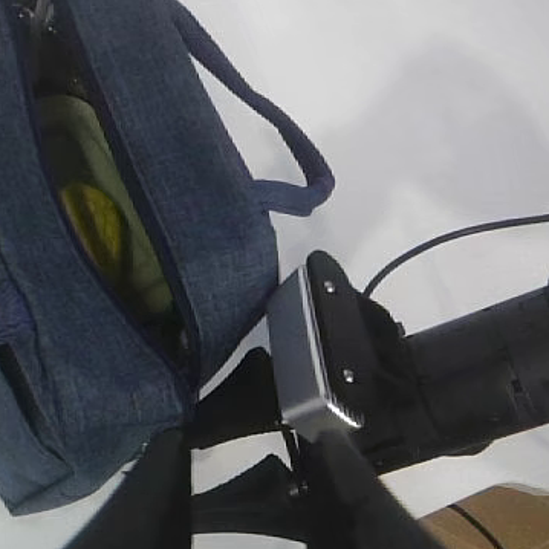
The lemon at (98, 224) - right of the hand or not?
no

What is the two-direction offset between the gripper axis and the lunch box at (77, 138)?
0.087 m left / 0.008 m up

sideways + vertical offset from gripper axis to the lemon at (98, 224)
0.071 m left / 0.025 m down

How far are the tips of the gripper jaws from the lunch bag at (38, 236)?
0.173 m

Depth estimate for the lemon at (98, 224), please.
0.361 m

